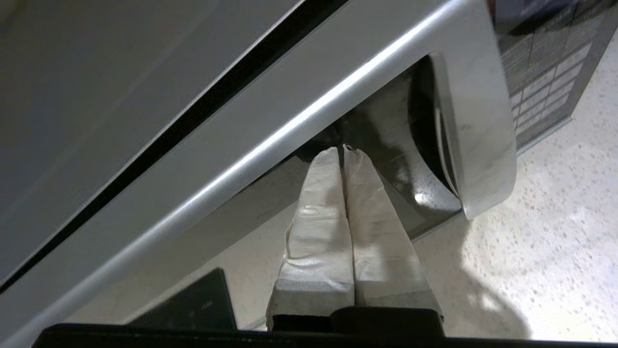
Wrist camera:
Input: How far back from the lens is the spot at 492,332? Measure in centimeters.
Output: 28.4 centimeters.
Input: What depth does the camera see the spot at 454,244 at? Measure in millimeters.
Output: 319 millimeters.
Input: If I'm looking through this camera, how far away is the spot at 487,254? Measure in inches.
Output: 11.9 inches.
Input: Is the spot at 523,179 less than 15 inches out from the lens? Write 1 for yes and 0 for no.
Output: 1
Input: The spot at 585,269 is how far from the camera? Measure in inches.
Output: 10.4 inches.
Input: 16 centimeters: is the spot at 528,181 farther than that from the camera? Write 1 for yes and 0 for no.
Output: 1
